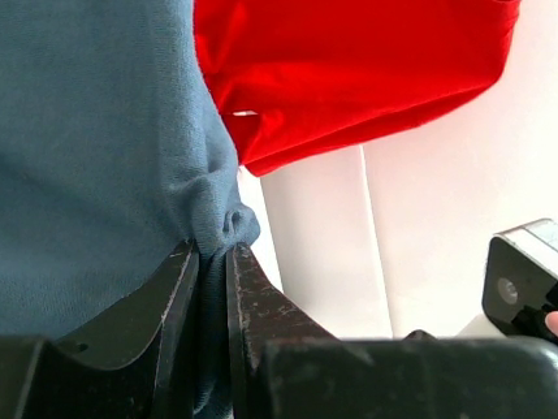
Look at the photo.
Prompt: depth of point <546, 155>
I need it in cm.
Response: 70.1 centimetres

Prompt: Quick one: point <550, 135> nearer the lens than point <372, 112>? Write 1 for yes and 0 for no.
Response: 0

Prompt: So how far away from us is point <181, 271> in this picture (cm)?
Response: 11.3 centimetres

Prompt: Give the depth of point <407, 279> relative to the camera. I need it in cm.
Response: 78.2 centimetres

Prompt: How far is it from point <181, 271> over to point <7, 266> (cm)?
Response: 9.1 centimetres

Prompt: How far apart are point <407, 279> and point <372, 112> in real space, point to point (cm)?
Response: 31.2 centimetres

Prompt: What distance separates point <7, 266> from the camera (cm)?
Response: 16.8 centimetres

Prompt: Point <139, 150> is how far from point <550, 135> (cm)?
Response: 66.8 centimetres

